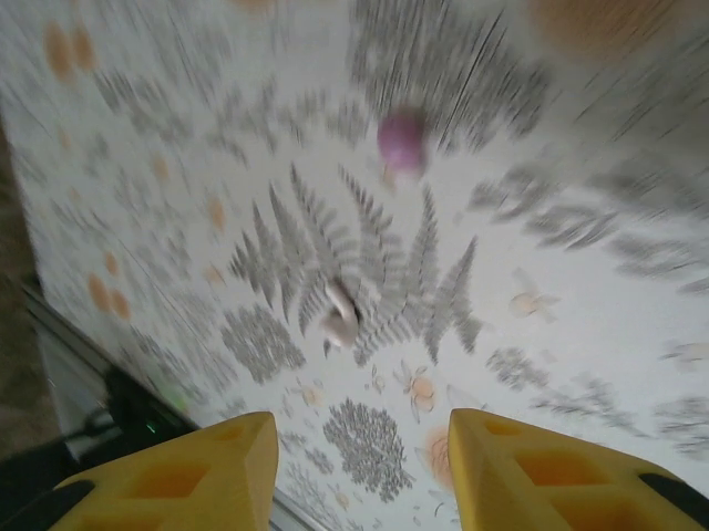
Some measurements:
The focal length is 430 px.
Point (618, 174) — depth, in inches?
5 in

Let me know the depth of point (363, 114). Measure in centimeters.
18 cm

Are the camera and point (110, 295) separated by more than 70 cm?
no

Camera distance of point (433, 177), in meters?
0.17 m

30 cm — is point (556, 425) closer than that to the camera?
yes

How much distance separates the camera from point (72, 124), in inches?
13 in

